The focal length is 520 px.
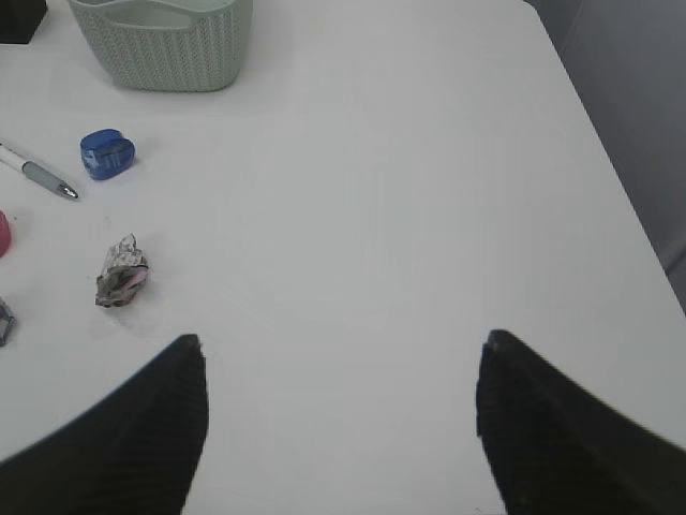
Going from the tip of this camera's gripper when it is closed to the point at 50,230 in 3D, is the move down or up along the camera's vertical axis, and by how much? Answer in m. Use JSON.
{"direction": "up", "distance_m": 0.031}

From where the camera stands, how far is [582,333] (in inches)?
15.16

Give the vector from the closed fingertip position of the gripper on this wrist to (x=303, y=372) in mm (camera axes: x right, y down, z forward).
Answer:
(-26, 64, 229)

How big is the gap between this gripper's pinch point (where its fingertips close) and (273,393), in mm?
236

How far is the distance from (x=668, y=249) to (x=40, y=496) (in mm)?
614

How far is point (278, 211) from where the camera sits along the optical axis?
433 mm

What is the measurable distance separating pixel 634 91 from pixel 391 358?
0.447 meters

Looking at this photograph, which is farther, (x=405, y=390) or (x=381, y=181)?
(x=381, y=181)

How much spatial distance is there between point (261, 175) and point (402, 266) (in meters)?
0.149

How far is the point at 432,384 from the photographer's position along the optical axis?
13.88 inches

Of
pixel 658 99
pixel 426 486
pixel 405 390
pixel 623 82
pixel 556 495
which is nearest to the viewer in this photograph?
pixel 556 495

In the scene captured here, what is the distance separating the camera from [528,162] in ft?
1.615

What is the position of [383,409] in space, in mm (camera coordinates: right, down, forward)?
(25, 110, 340)

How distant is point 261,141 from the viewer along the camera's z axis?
0.484m

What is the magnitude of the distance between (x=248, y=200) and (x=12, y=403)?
21.4cm

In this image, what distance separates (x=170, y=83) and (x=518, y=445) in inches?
19.12

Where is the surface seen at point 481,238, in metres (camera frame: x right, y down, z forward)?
(0.112, 0.001, 0.432)

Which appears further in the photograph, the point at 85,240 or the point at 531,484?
the point at 85,240

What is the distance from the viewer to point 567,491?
0.257 feet

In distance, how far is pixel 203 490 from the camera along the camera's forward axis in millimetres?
303

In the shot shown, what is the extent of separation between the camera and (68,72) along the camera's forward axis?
1.712 feet

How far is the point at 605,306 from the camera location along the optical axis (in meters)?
0.401

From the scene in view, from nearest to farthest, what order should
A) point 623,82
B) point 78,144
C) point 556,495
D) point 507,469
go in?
1. point 556,495
2. point 507,469
3. point 78,144
4. point 623,82

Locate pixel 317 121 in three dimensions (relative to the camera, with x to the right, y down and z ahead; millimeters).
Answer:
(-26, -112, 506)

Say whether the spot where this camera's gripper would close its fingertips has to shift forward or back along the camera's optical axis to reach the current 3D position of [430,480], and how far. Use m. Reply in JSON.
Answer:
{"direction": "forward", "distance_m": 0.195}

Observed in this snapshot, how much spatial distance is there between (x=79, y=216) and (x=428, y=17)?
1.484ft

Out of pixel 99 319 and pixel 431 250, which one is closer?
pixel 99 319
